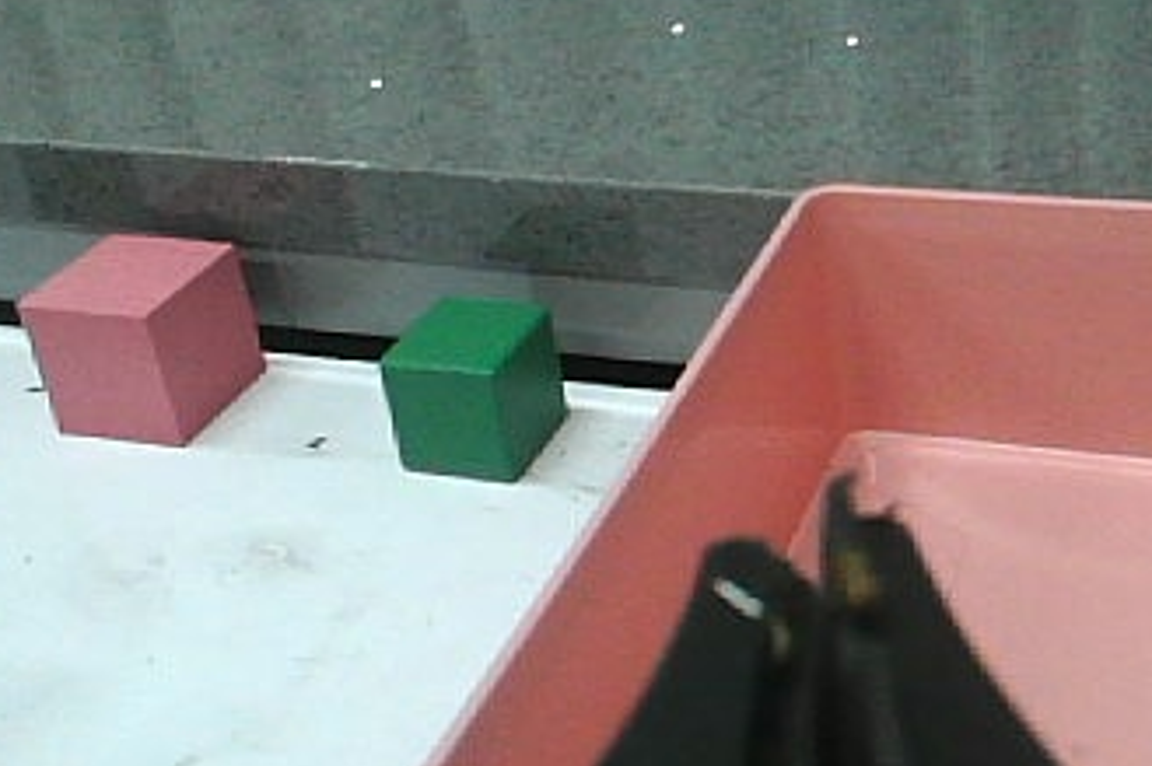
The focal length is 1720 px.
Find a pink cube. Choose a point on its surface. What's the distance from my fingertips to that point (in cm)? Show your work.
Where the fingertips would meet: at (825, 666), depth ≈ 11.7 cm
Pink cube: at (141, 330), depth ≈ 66.2 cm
Ahead = object depth - fingertip depth = 66.2 - 11.7 = 54.5 cm
Right of the fingertips ≈ -24.7 cm
Down from the fingertips ≈ 2.0 cm
Straight-line distance = √(ahead² + right² + down²) = √(54.5² + (-24.7)² + 2.0²) = 59.9 cm
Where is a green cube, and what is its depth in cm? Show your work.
Pixel: (477, 393)
Edges: (474, 299), (474, 477)
Size in pixels = 477 - 299 = 178 px
Physical size ≈ 6.8 cm
Distance from the camera = focal length × physical size / size in pixels = 1720 × 6.8 / 178 = 65.7 cm
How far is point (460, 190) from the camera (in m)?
0.675
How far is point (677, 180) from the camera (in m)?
0.648
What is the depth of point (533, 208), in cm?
66.7
